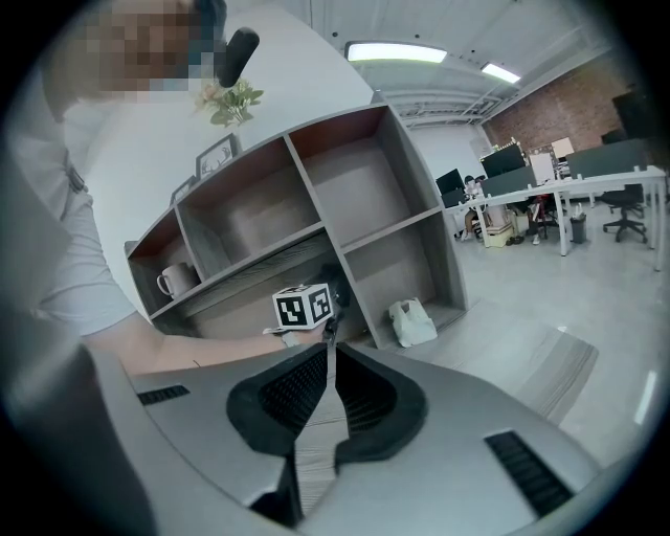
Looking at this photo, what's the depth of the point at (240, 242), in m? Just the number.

0.420

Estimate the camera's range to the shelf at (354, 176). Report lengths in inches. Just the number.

16.1

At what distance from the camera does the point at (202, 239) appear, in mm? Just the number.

338

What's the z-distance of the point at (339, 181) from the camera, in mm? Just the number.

410

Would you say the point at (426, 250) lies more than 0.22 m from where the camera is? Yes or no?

Yes.

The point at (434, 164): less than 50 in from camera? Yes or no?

No.

